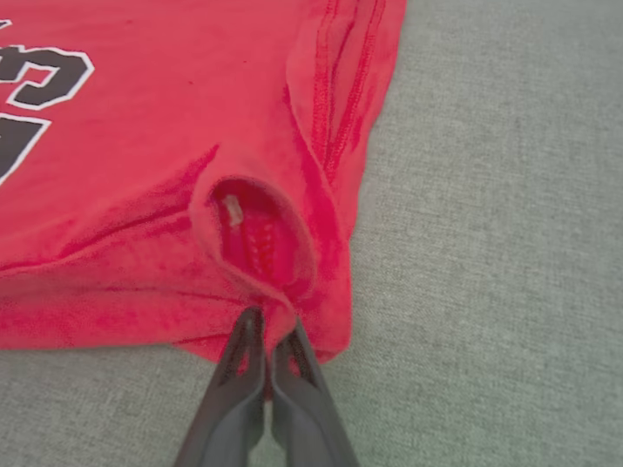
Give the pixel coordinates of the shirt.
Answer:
(99, 194)

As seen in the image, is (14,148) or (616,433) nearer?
(616,433)

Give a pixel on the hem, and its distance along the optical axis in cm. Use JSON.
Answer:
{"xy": [348, 62], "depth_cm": 19.9}

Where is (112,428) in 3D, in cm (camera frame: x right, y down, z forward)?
(-5.6, 5.6, 11.6)

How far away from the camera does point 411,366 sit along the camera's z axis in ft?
0.424

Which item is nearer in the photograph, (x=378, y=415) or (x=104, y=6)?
(x=378, y=415)

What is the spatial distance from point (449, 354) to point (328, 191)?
0.063 m

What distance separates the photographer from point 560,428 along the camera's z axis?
12.1cm

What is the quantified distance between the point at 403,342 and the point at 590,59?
18.1 cm

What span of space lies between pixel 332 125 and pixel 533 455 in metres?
0.125

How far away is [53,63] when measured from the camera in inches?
7.81

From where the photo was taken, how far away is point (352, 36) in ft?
0.695

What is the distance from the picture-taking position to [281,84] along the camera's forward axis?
188mm

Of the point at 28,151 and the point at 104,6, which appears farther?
the point at 104,6

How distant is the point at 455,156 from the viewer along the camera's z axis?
6.93 inches

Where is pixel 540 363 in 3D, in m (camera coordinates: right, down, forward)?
(0.066, 0.038, 0.131)

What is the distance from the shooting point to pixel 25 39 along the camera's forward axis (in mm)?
211

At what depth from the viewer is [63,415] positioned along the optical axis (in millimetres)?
117

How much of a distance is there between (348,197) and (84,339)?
10.0cm
